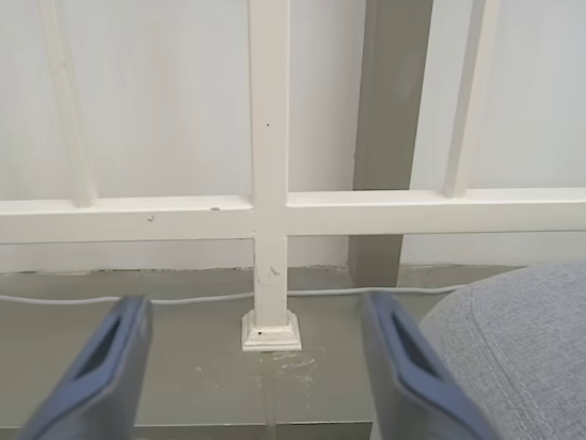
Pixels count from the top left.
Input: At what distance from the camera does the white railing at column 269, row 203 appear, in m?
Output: 0.572 metres
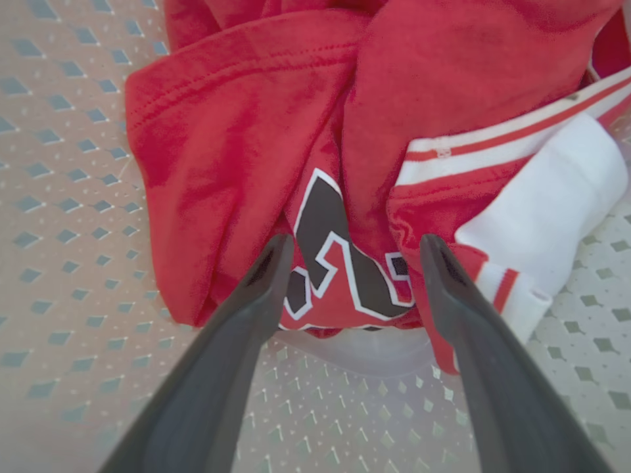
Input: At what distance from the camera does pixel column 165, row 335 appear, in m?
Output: 0.172 metres
